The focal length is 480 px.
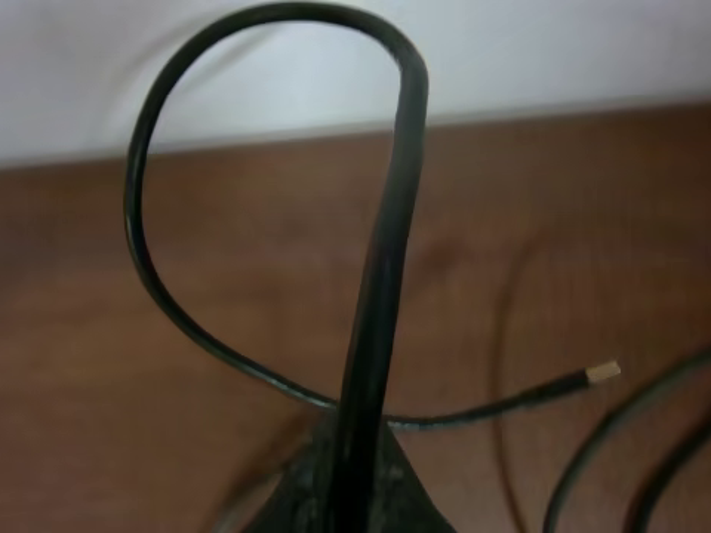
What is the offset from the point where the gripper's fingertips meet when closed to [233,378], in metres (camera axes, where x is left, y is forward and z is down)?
(0.073, 0.192, 0.032)

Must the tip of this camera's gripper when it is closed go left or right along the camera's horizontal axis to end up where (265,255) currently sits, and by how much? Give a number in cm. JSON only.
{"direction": "left", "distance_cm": 5.7}

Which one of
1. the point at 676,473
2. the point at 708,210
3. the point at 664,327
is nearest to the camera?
the point at 676,473

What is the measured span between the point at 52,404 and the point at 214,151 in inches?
7.35

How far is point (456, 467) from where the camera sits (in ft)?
0.895

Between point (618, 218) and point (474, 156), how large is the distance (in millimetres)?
103

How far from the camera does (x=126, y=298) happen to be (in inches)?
11.86

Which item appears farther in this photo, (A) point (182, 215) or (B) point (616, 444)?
(A) point (182, 215)

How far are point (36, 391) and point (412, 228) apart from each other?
0.250 m

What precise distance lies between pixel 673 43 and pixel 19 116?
1.280ft

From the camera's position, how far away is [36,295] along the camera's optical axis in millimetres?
302

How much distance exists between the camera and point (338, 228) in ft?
1.030

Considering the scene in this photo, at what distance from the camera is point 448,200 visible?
31.9 centimetres

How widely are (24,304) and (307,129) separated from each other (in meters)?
0.212

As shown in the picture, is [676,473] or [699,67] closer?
[676,473]

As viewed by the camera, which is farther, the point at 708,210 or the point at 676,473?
the point at 708,210

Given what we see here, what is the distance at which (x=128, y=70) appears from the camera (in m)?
0.256

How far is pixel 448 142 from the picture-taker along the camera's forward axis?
332 mm

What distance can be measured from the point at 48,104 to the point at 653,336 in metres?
0.386

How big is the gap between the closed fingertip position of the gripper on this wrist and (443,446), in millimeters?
200

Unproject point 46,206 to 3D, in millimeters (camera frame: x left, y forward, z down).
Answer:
(206, 319, -40)

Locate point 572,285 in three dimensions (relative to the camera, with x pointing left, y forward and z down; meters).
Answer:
(-0.137, 0.303, 0.012)

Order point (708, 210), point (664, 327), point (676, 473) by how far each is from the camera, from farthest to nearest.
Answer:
point (708, 210)
point (664, 327)
point (676, 473)

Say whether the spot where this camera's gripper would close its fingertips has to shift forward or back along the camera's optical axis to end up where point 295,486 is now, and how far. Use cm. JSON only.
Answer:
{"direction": "back", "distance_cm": 3.0}

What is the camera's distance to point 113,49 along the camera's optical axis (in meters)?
0.241

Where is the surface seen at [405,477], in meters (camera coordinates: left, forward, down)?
(-0.007, 0.067, 0.029)

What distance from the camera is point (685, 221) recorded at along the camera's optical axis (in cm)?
31.5
